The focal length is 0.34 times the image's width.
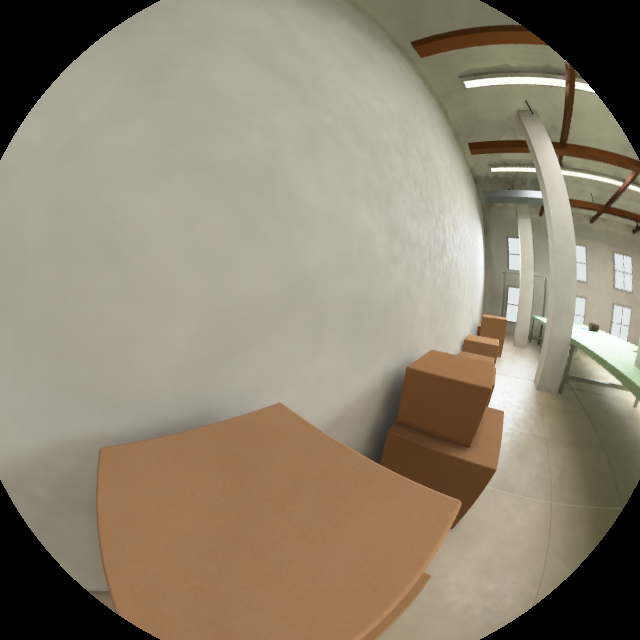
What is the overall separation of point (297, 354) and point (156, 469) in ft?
1.400

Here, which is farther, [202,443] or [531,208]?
[531,208]

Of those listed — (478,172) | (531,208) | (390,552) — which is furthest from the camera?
(531,208)

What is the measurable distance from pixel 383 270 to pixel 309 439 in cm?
67.8

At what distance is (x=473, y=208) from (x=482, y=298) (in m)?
3.138

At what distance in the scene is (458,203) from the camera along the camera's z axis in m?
1.894

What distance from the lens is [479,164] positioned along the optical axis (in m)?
3.025

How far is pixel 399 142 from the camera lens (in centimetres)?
82.9

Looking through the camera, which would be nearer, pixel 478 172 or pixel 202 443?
pixel 202 443

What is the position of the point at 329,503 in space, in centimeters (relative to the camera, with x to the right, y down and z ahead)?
(1.1, 21.1, 18.5)

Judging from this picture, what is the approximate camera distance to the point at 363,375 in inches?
31.56

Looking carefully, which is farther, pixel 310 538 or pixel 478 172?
pixel 478 172

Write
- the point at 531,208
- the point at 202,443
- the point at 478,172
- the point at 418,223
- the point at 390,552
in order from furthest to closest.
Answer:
the point at 531,208 > the point at 478,172 > the point at 418,223 > the point at 202,443 > the point at 390,552

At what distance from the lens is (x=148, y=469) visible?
177 mm

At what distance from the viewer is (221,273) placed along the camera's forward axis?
393 millimetres

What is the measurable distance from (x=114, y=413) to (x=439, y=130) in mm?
3169

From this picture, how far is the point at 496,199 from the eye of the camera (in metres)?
3.398

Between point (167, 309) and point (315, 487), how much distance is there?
374 millimetres

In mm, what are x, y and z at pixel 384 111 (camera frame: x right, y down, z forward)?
(339, -1097, 716)

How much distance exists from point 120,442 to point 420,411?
41.67 inches

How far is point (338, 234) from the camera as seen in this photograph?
60.4 cm

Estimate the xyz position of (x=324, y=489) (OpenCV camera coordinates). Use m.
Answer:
(0.006, 0.208, 0.207)

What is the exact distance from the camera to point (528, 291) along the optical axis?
3470 millimetres
